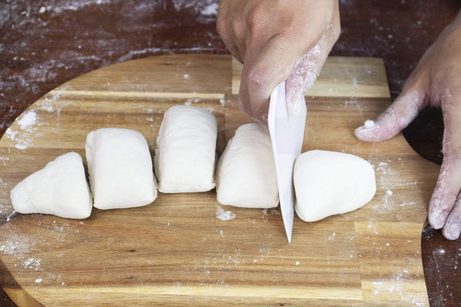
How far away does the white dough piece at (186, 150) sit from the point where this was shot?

about 62.3 cm

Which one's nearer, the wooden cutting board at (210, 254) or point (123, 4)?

the wooden cutting board at (210, 254)

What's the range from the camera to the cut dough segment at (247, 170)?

about 61.5 cm

